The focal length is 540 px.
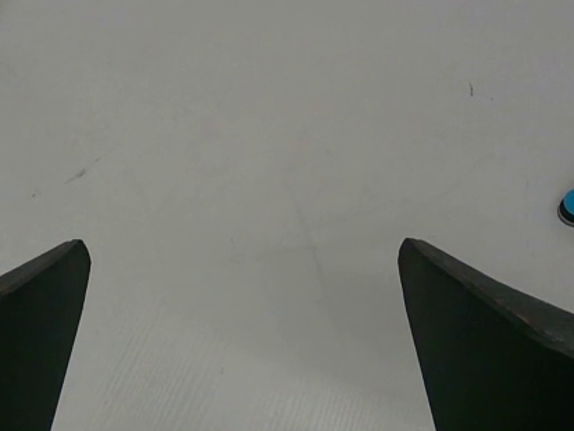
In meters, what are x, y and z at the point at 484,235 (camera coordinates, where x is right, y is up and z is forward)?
(0.144, -0.014, 0.410)

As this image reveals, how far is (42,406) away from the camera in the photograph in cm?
11.8

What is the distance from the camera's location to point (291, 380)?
1.250 ft

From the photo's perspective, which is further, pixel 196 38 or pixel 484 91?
pixel 196 38

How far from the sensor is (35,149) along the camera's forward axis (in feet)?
1.65

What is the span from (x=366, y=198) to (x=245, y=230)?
0.10 metres

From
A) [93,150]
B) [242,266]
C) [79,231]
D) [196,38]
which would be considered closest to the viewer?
[242,266]

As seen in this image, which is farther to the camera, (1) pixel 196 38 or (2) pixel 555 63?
(1) pixel 196 38

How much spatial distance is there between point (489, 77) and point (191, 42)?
0.28m

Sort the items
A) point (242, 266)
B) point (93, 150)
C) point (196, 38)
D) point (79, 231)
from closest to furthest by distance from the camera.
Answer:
1. point (242, 266)
2. point (79, 231)
3. point (93, 150)
4. point (196, 38)

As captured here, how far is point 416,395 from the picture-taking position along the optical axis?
1.205ft

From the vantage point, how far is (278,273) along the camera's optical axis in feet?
1.37

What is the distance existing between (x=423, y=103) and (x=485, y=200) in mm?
102

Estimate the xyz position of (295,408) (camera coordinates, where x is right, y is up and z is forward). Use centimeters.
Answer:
(0.5, -13.0, 37.3)

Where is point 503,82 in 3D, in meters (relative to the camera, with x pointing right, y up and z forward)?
(0.183, 0.113, 0.467)

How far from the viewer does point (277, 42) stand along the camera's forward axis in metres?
0.52

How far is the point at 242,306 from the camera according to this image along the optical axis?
409 millimetres

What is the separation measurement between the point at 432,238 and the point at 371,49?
7.69 inches

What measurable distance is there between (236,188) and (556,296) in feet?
0.81

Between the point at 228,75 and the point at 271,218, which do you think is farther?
the point at 228,75

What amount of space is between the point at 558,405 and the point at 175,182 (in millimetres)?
412

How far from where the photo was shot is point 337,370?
38.0 centimetres

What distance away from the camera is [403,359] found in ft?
1.24
